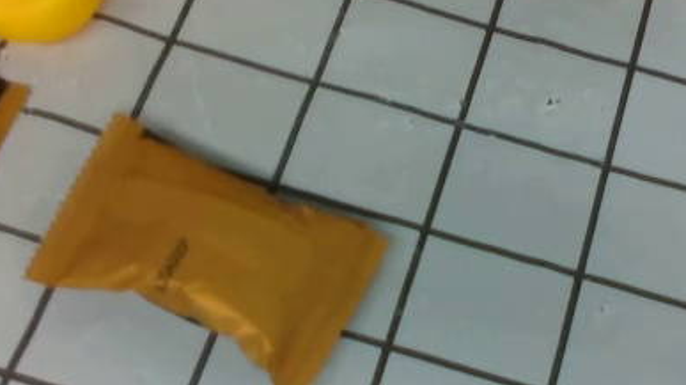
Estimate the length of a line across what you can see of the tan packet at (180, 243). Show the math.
Physical span ≈ 8.7 cm
Opposite edges: (70, 193), (346, 319)
Apparent span = √((346 - 70)² + (319 - 193)²) = 303 px
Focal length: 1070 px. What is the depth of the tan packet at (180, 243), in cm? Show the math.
Distance = focal length × physical span / apparent span = 1070 × 8.7 / 303 = 30.7 cm
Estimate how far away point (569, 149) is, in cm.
34.2
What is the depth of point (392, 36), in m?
0.35
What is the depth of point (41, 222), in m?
0.32
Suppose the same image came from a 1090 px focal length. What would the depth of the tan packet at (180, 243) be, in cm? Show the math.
Distance = focal length × physical span / apparent span = 1090 × 8.7 / 303 = 31.3 cm
